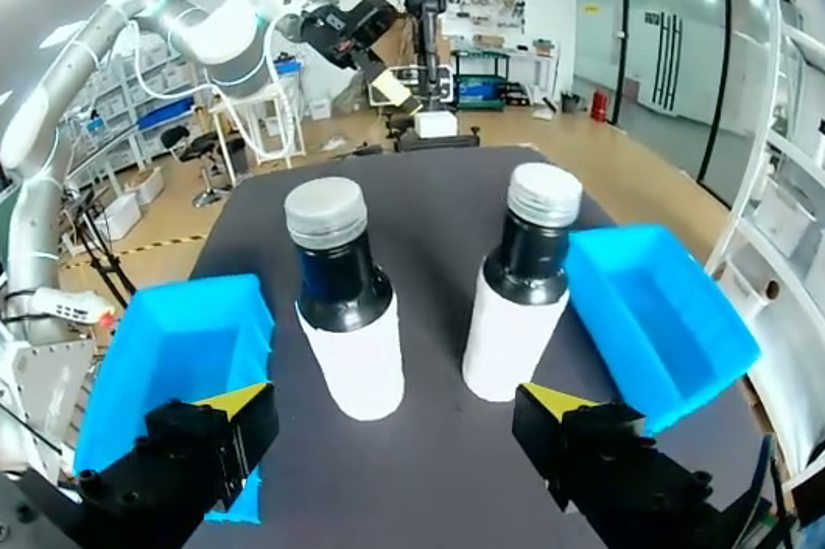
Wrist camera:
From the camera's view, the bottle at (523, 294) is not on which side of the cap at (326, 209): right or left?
left
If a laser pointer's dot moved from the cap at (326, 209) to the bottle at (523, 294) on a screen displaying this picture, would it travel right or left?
right
